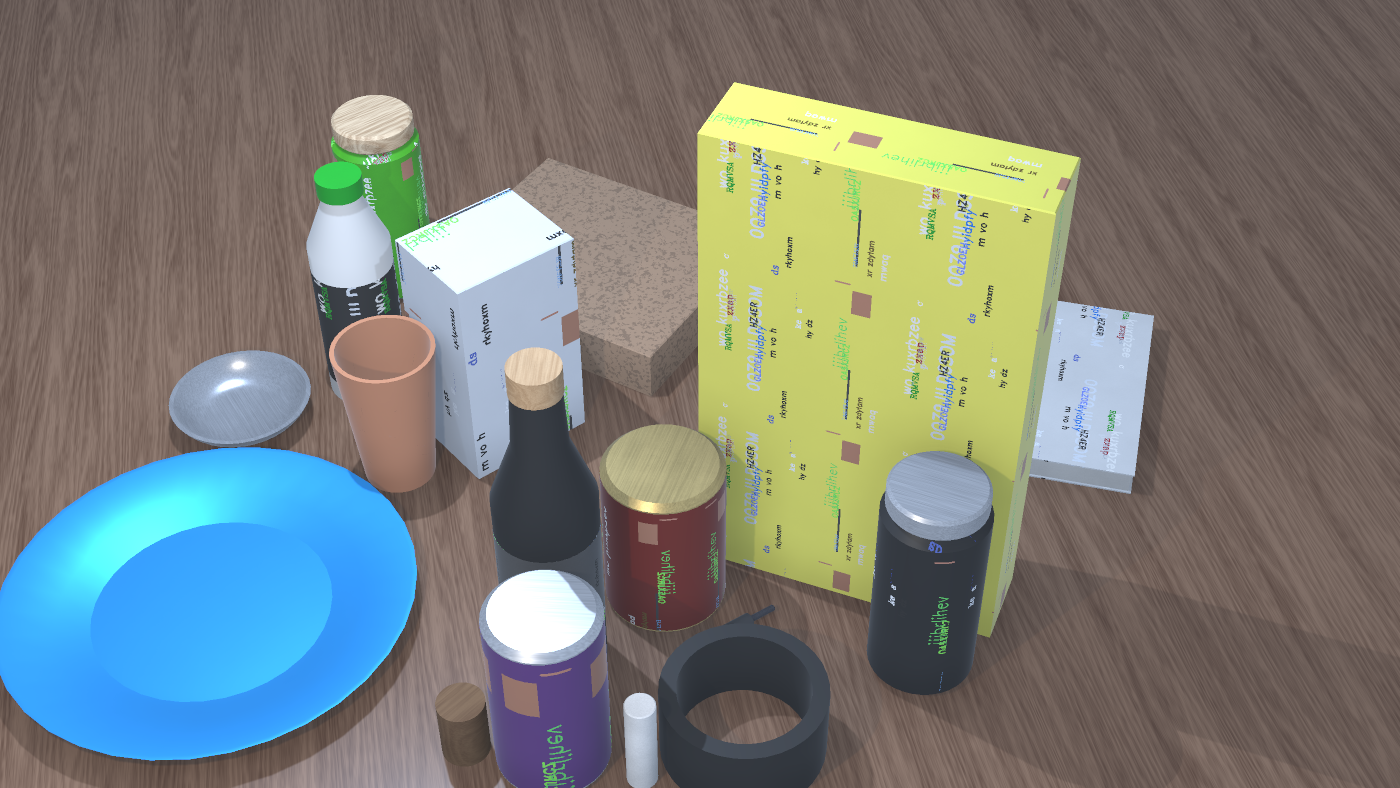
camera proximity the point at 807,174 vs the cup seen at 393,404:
point at 807,174
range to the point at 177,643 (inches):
43.7
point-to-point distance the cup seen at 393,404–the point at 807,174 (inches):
13.3
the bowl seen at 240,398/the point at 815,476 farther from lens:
bowl seen at 240,398
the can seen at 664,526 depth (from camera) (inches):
41.5
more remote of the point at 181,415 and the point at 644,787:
point at 181,415
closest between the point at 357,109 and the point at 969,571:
point at 969,571
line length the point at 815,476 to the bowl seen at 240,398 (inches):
16.9
